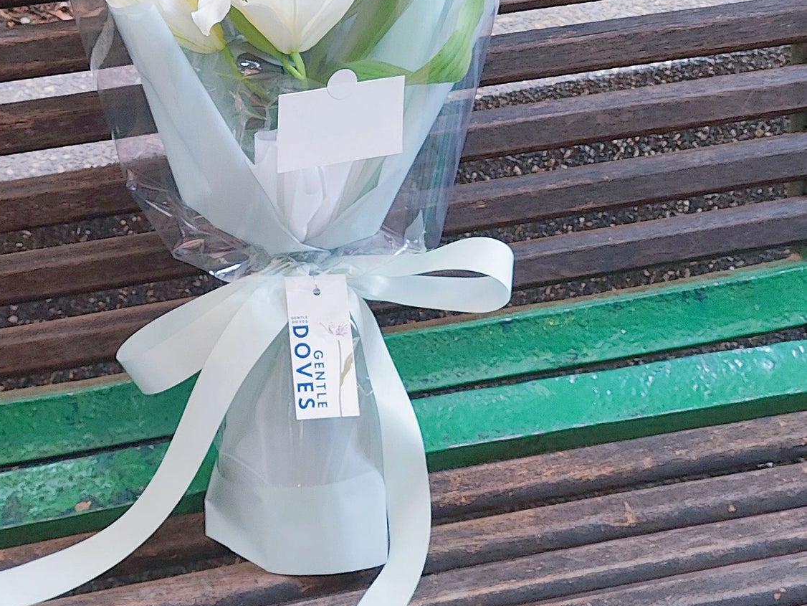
**Question:** how long the hang tag at pixel column 322, row 348 is? Reply in plain English.
**Answer:** At its longest, the hang tag at pixel column 322, row 348 measures roughly 9.3 centimetres.

**Question:** What's the minimum gripper opening that fits around the hang tag at pixel column 322, row 348? Reply in plain English.
**Answer:** To fit around the hang tag at pixel column 322, row 348, the fingers should spread 4.1 centimetres.

**Question:** Give me the range from the camera to the bouquet. Reply in plain English.
**Answer:** The z-distance from the camera to the bouquet is 105.4 centimetres.

**Question:** In terms of depth, which comes first from the camera: the ribbon bow or the bench slat at pixel column 409, row 351? Reply in plain English.
**Answer:** Comparing how far the ribbon bow and the bench slat at pixel column 409, row 351 are from the camera, the nearer is the ribbon bow.

**Question:** camera to the hang tag at pixel column 322, row 348 distance pls
Reply in plain English.
**Answer:** Looking through the camera, the hang tag at pixel column 322, row 348 is about 112.4 centimetres away.

